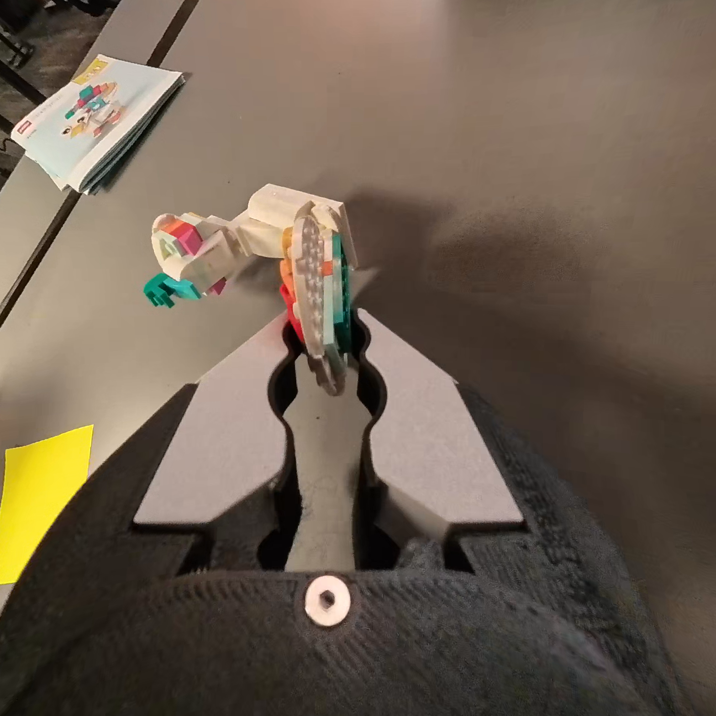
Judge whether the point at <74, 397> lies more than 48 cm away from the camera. No.
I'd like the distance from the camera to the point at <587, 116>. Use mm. Somewhere near 153 mm.
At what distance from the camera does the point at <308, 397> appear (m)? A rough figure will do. Its depth is about 0.16 m.
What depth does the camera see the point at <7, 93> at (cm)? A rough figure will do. I'd say 278 cm.
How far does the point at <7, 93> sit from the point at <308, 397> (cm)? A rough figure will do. My estimate is 447 cm.
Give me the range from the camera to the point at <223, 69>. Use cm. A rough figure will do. Close to 27 cm.
